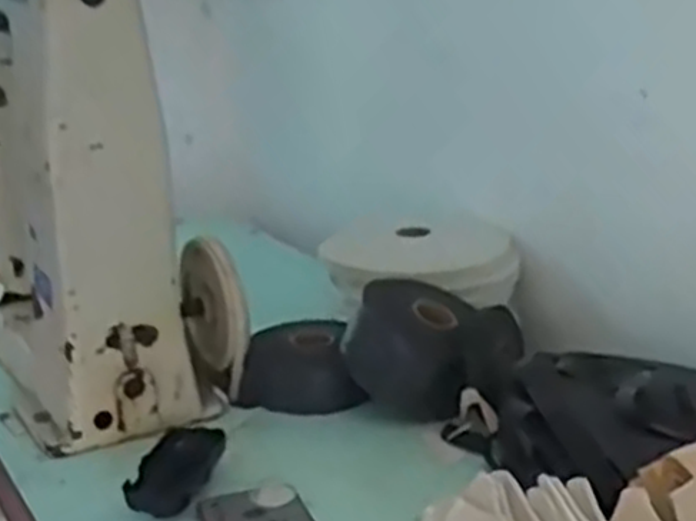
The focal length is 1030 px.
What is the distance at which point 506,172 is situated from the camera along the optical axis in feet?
4.954

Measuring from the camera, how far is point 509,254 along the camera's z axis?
41.71 inches

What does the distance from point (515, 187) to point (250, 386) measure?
70.5 centimetres

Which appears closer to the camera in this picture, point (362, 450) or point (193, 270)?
point (362, 450)

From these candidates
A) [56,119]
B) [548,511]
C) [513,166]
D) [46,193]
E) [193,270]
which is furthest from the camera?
[513,166]

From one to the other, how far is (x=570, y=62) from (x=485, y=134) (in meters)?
0.159

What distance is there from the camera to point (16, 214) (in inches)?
38.44

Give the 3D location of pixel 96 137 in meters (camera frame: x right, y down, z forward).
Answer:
(-0.197, -0.096, 0.811)

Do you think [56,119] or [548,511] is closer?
[548,511]

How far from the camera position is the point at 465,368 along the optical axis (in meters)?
0.885

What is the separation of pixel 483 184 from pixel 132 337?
78.5cm

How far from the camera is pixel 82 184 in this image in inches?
33.83

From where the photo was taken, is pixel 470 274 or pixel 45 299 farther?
pixel 470 274

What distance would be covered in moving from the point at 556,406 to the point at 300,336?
0.993ft

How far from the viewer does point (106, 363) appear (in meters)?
0.861

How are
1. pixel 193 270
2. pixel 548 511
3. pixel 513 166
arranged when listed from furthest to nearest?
pixel 513 166, pixel 193 270, pixel 548 511

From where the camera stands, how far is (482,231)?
3.692 ft

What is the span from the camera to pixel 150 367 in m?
0.907

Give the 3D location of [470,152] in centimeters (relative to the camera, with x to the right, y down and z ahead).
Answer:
(17.9, -15.7, 150.3)

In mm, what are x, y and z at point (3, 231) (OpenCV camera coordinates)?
(-342, -28, 1025)

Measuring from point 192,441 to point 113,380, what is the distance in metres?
0.096

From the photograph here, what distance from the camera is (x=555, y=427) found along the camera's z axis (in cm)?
75.3

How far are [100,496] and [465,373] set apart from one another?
1.046 feet
